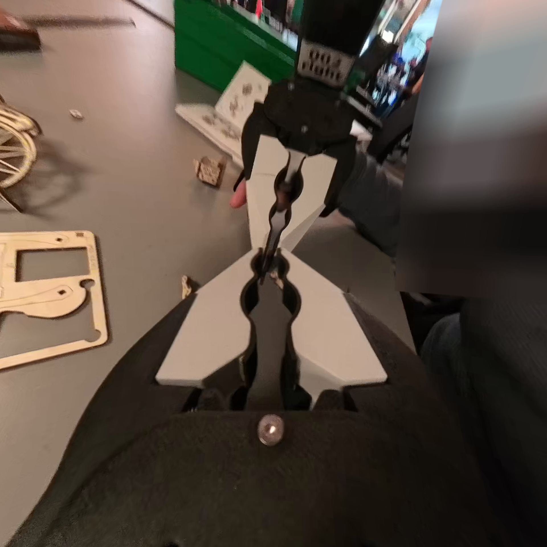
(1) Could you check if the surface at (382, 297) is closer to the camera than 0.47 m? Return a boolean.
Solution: true
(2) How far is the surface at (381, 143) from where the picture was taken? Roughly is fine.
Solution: approx. 109 cm
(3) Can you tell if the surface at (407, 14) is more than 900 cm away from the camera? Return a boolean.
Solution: false
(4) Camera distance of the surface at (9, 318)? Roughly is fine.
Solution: approx. 13 cm
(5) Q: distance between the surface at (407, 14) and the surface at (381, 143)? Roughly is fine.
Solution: approx. 562 cm
